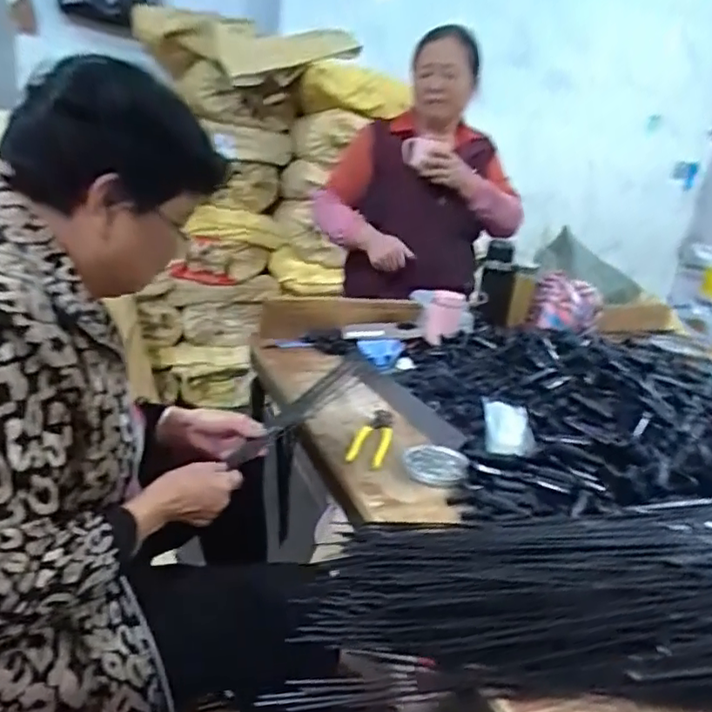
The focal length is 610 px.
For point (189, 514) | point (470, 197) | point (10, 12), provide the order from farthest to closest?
1. point (10, 12)
2. point (470, 197)
3. point (189, 514)

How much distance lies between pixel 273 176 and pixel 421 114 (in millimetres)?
964

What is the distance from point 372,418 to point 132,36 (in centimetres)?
188.4

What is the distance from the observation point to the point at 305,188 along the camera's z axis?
7.346 ft

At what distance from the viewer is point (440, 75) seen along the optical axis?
1.423m

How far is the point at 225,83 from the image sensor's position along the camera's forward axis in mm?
2093

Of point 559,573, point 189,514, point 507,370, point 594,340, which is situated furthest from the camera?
point 594,340

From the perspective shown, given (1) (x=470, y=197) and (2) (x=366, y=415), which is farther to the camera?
(1) (x=470, y=197)

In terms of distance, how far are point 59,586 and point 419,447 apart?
1.559ft

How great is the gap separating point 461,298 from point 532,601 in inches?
32.32

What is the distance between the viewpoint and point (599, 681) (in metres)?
0.500

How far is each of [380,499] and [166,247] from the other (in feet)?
1.272

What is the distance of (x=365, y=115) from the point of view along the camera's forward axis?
2061 mm

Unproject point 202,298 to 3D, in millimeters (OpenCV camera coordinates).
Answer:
(-585, -221, 2328)

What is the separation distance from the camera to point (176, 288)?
7.534ft

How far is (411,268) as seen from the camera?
182.4 cm

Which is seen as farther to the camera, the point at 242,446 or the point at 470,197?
the point at 470,197

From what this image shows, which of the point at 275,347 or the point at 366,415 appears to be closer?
the point at 366,415

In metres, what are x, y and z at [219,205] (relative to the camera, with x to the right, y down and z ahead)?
(-0.494, -0.544, 2.215)

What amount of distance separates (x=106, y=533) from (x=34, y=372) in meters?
0.190

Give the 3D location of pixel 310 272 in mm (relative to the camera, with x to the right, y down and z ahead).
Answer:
(-170, -312, 2271)

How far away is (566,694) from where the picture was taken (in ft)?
1.641

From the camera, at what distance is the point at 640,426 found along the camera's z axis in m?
0.879
